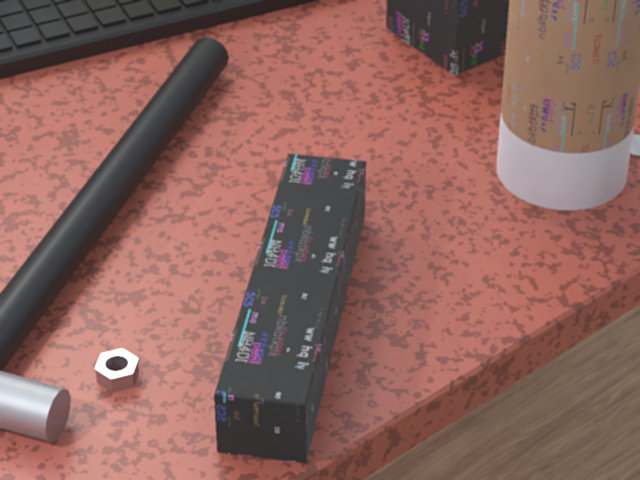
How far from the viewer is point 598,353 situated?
1954 millimetres

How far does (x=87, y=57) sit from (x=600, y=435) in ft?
3.02

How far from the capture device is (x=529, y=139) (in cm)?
97.6

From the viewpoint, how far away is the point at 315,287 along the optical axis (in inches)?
34.71

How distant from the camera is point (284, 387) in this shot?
0.82m

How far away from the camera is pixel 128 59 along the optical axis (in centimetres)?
111.7

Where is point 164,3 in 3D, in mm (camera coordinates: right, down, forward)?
(-101, -154, 1138)

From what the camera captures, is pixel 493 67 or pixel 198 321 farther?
pixel 493 67

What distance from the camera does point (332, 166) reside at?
961 millimetres

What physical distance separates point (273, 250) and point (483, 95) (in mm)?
240

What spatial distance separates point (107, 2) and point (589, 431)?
91.1 cm

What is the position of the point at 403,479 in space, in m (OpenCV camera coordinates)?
(0.086, 0.247, 1.806)

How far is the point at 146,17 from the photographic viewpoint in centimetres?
112.9

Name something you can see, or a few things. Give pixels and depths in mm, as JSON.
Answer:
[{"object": "box", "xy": [291, 311], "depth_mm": 867}]

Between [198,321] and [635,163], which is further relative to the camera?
[635,163]

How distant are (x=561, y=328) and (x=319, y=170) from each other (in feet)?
0.51

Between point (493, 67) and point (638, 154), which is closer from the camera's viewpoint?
point (638, 154)

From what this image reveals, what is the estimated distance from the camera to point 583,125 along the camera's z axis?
959mm
